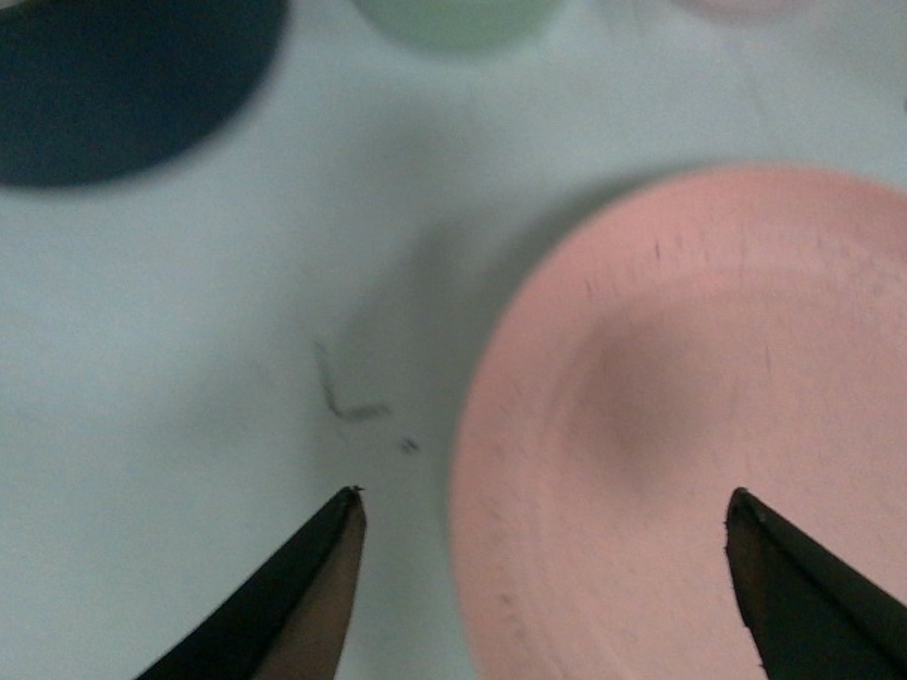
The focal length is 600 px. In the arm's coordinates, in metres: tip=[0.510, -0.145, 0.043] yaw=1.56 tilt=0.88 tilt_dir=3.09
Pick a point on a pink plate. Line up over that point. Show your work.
Pink plate: pixel (717, 450)
Spot straight below the gripper: (484, 537)
Error right in the picture ≈ 0.086 m
Error up in the picture ≈ 0.033 m
Picture right, in the arm's axes = (cos(yaw), sin(yaw)) = (cos(1.56), sin(1.56)) = (0.011, 1.000)
Picture up, in the arm's axes = (-sin(yaw), cos(yaw)) = (-1.000, 0.011)
Move = error right × picture right + error up × picture up = 0.086 × (0.011, 1.000) + 0.033 × (-1.000, 0.011) = (-0.032, 0.086) m
Target = tip + move = (0.510, -0.145) + (-0.032, 0.086) = (0.478, -0.059) m
Distance to move = √((-0.032)² + 0.086²) = 0.092 m
Lined up before the move (within 0.02 m)? 0.092 ≥ 0.02, so no
